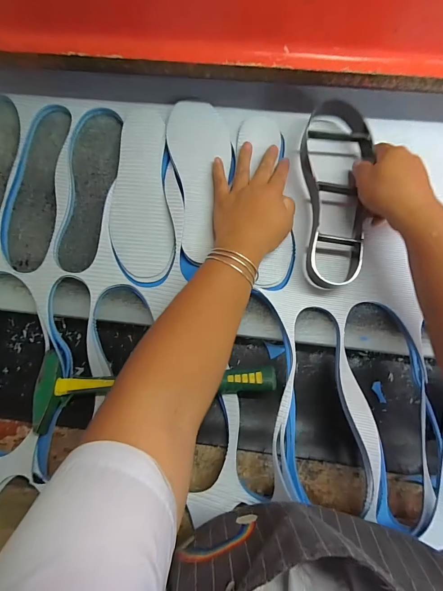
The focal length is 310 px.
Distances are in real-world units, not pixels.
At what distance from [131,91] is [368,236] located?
374 millimetres

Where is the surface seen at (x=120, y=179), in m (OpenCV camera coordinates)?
(-0.138, -0.159, 0.418)

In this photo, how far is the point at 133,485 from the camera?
0.19m

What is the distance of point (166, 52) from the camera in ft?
1.24

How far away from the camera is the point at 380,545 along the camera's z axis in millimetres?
214

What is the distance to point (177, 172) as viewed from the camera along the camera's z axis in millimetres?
414

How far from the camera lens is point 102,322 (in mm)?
413

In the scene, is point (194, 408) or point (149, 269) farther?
point (149, 269)

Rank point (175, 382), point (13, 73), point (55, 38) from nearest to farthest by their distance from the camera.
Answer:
point (175, 382), point (55, 38), point (13, 73)

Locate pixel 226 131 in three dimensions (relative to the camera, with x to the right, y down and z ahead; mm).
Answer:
(7, -228, 426)

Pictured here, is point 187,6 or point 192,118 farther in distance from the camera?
point 192,118

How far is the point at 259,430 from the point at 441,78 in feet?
1.57

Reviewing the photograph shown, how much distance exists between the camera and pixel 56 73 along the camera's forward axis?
40.9 cm

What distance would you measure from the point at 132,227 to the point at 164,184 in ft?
0.24

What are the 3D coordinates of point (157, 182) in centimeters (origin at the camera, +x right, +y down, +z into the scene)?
(-8.7, -15.4, 41.7)

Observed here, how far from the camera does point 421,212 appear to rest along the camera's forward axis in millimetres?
300

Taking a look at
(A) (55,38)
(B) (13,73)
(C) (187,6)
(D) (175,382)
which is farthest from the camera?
(B) (13,73)

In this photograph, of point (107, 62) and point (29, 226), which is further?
point (29, 226)

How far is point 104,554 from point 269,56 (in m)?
0.49

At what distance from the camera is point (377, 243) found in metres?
0.39

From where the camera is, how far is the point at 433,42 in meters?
0.34

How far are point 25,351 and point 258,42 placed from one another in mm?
497

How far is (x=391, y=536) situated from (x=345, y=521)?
31mm
